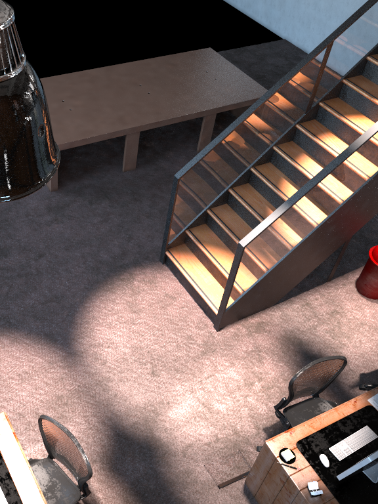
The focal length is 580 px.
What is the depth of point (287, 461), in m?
4.52
